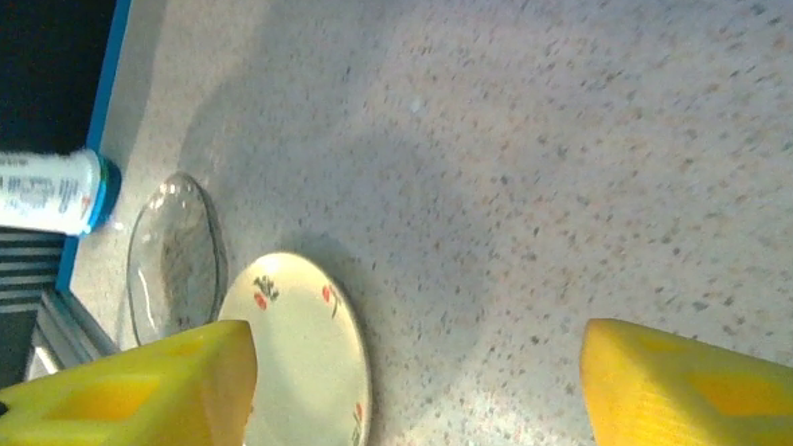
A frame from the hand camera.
> What's the forward offset of the cream floral plate seen at 301,363 from the fingertips along the tool axis?
The cream floral plate seen at 301,363 lies ahead of the gripper tips, along the gripper axis, by 16.6 cm.
> If I wanted my jaws lined up with the cream floral plate seen at 301,363, how far would I slide sideways?
The TCP must translate sideways to align with the cream floral plate seen at 301,363, by 6.9 cm to the left.
> For alignment with the translucent grey plate seen at 171,261, is a left correction of the hand required? Reply YES or NO.
YES.
> Relative to the claw's center line in the wrist camera, how far up or down is the cream floral plate seen at 301,363?
The gripper's vertical error to the cream floral plate seen at 301,363, expressed in its own frame, is 19.1 cm down.
